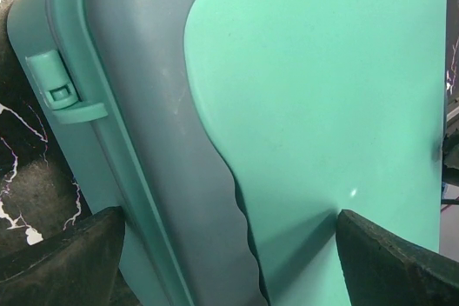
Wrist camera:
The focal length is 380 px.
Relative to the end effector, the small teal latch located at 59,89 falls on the left.
